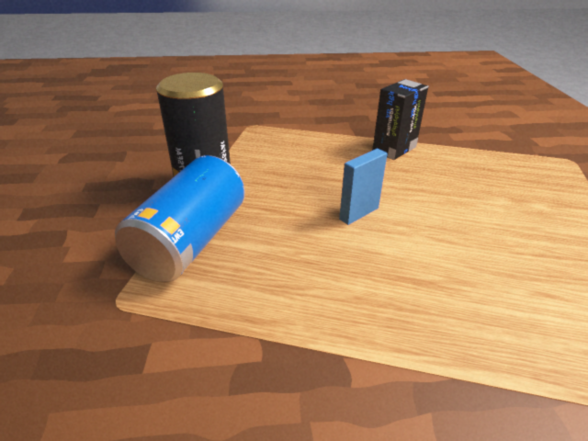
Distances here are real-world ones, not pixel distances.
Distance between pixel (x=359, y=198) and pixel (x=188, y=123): 18.6 centimetres
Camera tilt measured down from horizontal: 37°
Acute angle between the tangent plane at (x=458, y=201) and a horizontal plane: 0°
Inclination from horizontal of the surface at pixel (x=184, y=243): 70°
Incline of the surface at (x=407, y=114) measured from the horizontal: 90°
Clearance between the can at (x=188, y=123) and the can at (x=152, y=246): 0.4 centimetres
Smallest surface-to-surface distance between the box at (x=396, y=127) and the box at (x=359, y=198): 10.8 centimetres
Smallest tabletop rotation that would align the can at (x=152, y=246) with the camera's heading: 21°
